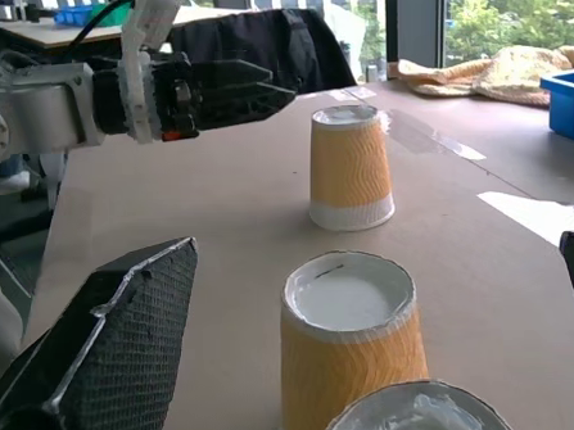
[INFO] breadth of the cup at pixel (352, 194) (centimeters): 6
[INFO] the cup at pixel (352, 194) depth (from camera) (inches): 15
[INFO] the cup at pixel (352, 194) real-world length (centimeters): 10
